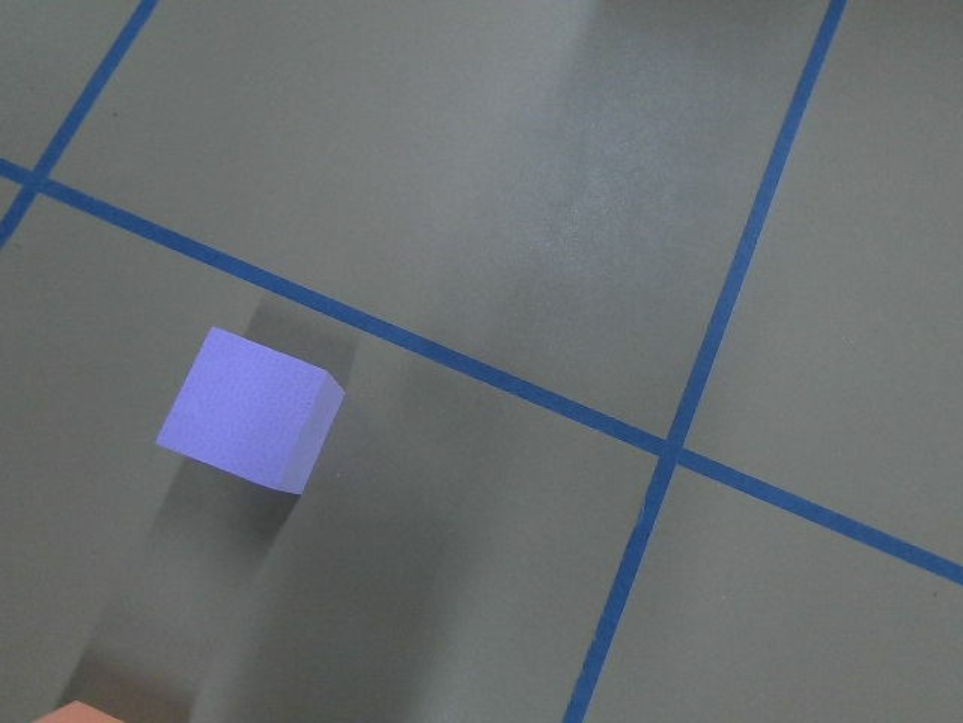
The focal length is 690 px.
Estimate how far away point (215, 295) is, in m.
0.399
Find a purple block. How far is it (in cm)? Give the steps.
Location: (252, 413)
Edges: (183, 384), (324, 440)
Apparent size = sqrt((324 - 183)^2 + (440 - 384)^2) = 152 px
Real size ≈ 7.7 cm
Depth = focal length * real size / apparent size = 690 * 7.7 / 152 = 35.0 cm
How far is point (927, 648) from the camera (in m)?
0.378
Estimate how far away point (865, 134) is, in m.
0.442
